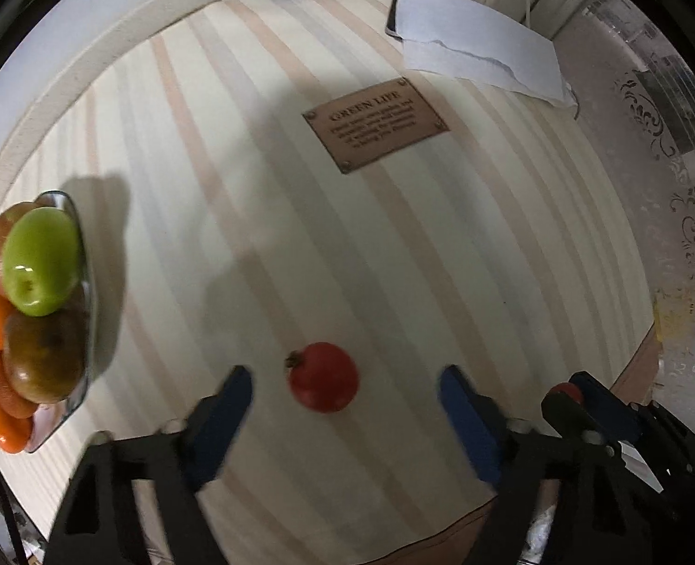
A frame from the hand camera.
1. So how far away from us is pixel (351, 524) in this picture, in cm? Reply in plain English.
About 12.7 centimetres.
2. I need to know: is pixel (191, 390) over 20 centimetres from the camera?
no
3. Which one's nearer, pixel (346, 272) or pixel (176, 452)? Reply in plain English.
Pixel (176, 452), by the look of it.
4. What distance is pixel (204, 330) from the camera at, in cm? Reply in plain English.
Around 13.0 centimetres.
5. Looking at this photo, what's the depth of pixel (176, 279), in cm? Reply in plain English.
About 13.1 centimetres.
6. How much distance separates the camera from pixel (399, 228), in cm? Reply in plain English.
It's roughly 13.6 centimetres from the lens.
